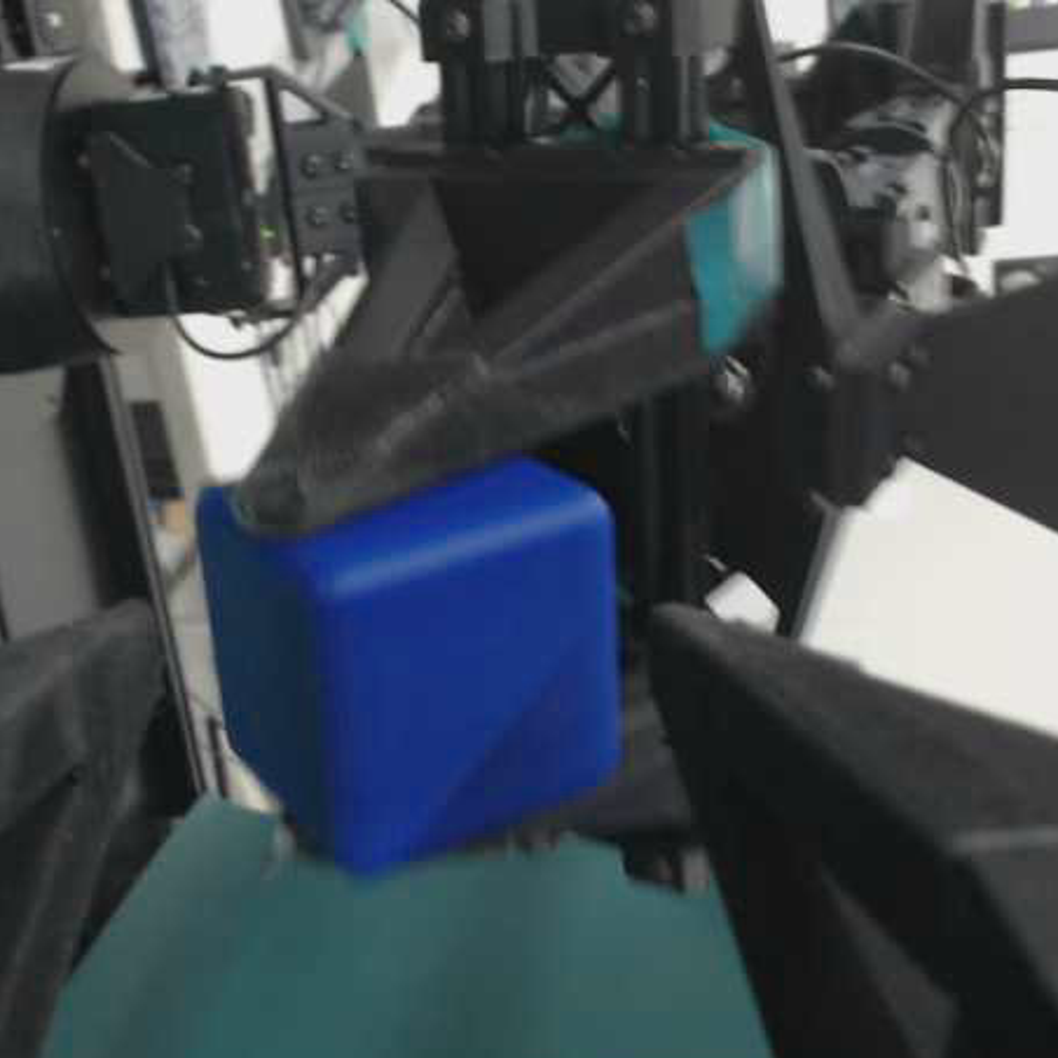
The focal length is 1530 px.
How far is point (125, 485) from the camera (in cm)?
75.7
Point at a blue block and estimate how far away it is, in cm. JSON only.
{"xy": [417, 654], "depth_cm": 16.7}
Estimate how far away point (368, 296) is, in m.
0.21
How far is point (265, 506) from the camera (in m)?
0.17
